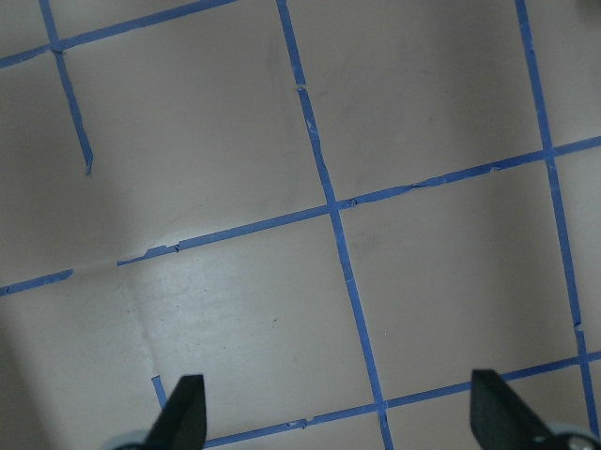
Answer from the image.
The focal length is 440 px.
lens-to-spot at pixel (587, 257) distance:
48.1 cm
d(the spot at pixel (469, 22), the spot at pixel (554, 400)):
43.5 cm
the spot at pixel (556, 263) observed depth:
48.2 cm
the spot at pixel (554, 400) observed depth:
50.5 cm
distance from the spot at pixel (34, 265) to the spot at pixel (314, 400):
35.6 cm
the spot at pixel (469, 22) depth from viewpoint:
44.9 cm
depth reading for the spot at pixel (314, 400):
51.0 cm
